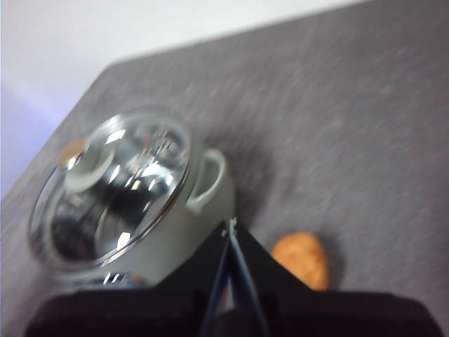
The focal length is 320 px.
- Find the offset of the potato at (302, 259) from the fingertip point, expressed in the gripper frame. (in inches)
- 2.9 in right, 5.1 in down, 5.8 in forward
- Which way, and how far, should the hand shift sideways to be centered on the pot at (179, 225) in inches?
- 2.1 in left
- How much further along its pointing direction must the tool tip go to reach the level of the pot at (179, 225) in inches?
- 6.8 in
